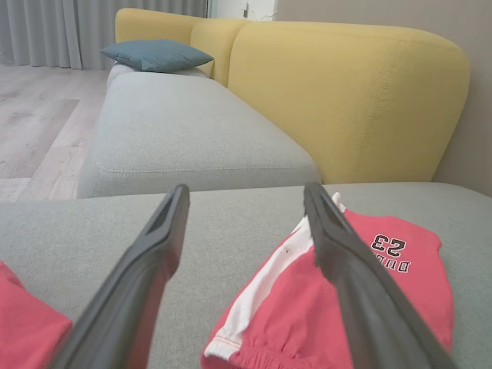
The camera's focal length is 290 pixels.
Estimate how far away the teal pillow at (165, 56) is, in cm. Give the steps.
True size: about 59.4 cm
Edges: (106, 56), (209, 56)
Size in pixels = 209 - 106 = 103 px
Distance = focal length * true size / size in pixels = 290 * 59.4 / 103 = 167.2 cm
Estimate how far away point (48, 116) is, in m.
1.736
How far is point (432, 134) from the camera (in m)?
0.717
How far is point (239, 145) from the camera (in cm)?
71.5
